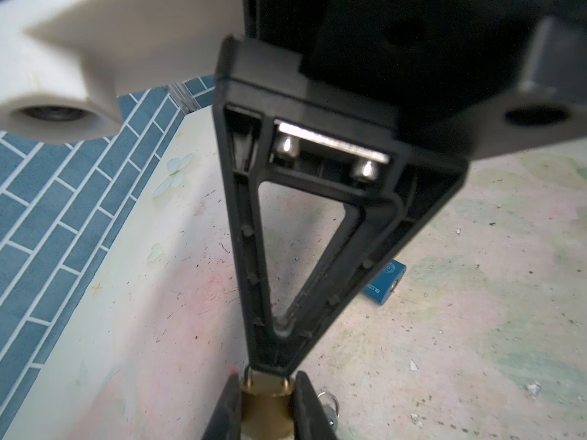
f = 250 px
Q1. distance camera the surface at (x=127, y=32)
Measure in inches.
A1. The depth is 2.5 in.

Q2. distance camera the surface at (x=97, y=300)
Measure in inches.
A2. The depth is 14.8 in.

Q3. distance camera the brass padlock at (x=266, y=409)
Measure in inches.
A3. The depth is 2.8 in.

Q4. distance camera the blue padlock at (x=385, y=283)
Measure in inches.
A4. The depth is 8.4 in.

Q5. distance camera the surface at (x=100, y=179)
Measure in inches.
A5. The depth is 18.7 in.

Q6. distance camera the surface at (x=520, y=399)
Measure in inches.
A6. The depth is 6.3 in.

